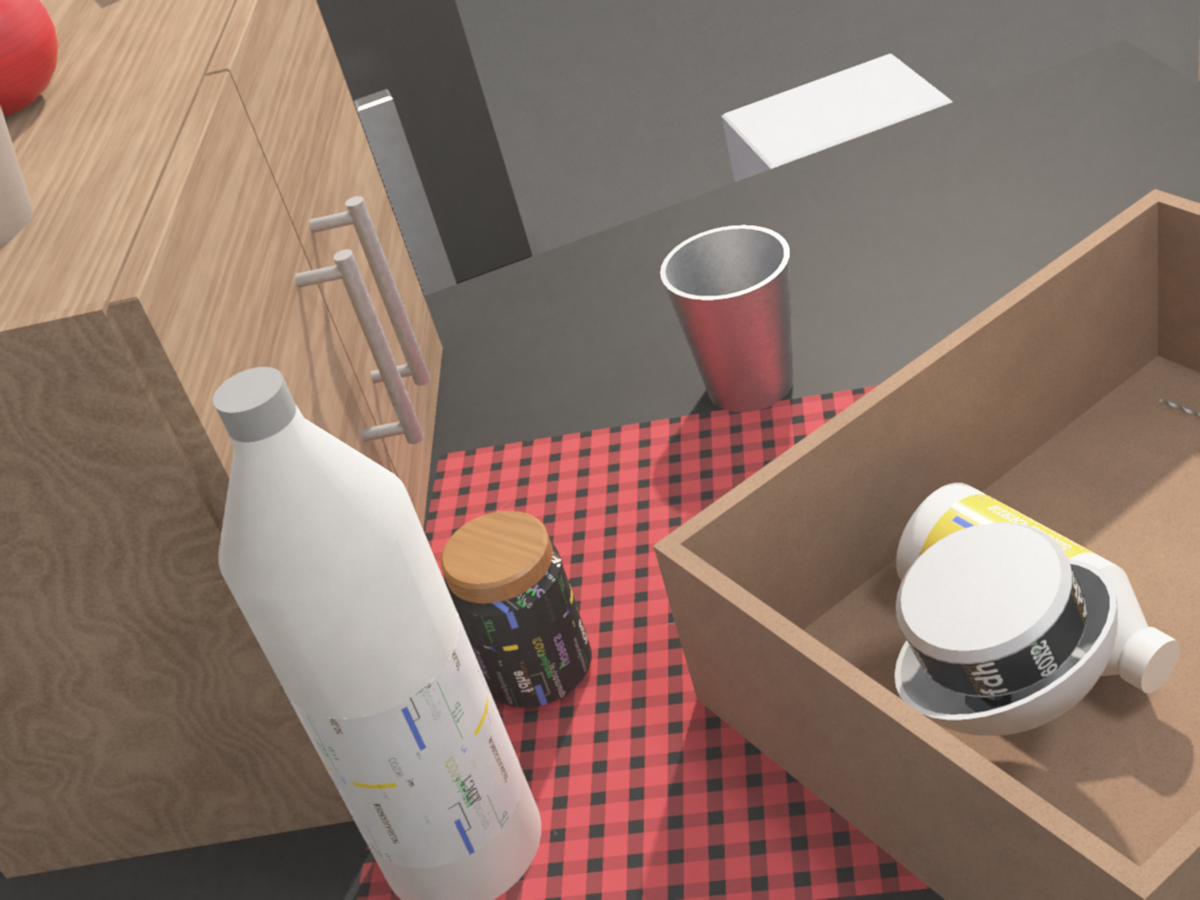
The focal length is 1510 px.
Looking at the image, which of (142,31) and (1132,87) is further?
(1132,87)

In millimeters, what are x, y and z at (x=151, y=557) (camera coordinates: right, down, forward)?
(-212, 51, 711)

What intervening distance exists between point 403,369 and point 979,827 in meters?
0.47

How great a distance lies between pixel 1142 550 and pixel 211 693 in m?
0.52

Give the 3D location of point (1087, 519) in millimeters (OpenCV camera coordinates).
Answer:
(285, 41, 881)

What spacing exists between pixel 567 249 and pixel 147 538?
0.62 m

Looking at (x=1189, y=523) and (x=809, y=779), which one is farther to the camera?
(x=1189, y=523)

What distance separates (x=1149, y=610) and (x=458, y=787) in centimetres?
38.6

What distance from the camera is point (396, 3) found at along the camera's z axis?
2558 millimetres

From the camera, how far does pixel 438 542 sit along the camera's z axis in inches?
39.57

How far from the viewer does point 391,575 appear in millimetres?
649

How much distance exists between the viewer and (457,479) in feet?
3.45

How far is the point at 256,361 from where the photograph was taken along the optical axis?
753mm

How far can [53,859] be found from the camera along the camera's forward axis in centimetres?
85.4

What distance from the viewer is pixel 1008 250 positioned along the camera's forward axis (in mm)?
1112

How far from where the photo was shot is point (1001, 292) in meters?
1.07

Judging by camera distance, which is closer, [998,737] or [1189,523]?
[998,737]
